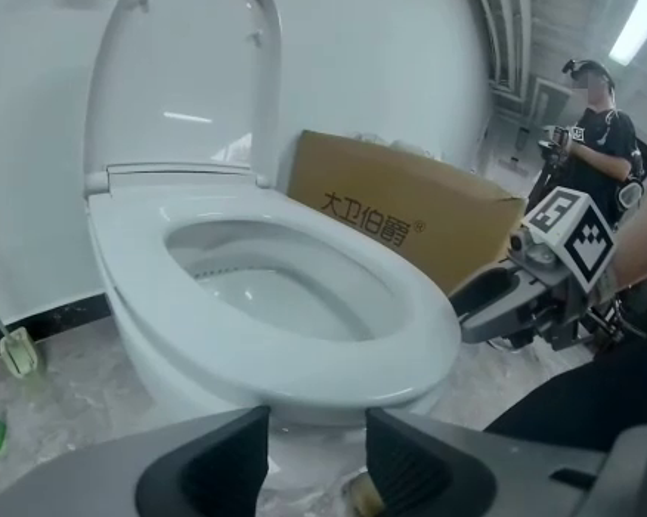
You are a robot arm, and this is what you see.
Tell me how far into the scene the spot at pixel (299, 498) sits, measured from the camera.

Depth: 28.8 cm.

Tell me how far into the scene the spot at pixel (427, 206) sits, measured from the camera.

Depth: 61.0 cm.

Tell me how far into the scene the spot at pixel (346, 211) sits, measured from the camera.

Depth: 78.0 cm.

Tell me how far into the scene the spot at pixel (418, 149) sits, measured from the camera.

Depth: 71.4 cm.

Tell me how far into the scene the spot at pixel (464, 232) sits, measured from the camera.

Depth: 55.7 cm.

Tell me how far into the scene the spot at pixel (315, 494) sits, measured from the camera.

Depth: 30.4 cm.

